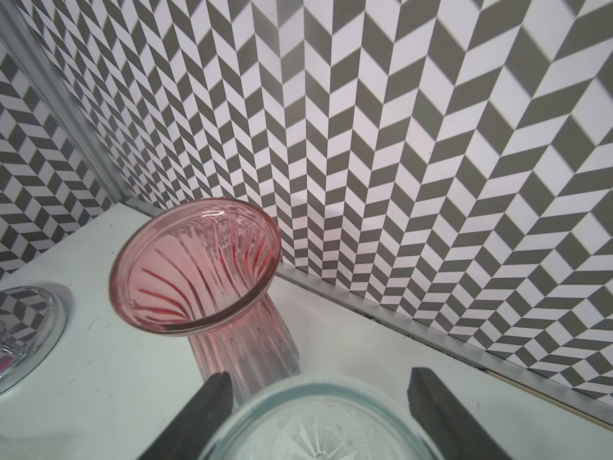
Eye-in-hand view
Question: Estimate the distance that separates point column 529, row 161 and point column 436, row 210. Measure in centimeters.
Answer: 7.9 cm.

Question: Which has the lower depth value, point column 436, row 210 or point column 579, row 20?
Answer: Point column 579, row 20.

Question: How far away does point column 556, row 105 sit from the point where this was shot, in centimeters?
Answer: 18.6 cm.

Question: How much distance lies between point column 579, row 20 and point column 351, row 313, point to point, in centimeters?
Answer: 32.8 cm.

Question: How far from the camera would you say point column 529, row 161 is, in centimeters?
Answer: 21.2 cm.

